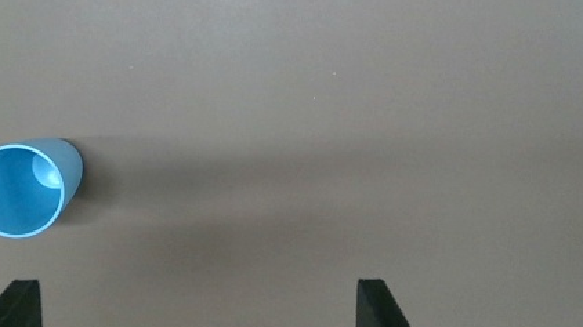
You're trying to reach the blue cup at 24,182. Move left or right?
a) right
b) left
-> b)
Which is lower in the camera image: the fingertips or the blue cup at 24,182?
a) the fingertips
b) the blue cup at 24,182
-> a)
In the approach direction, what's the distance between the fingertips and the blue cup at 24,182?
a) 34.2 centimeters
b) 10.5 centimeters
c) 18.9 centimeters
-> a)
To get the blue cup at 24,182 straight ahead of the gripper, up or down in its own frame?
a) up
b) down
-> b)
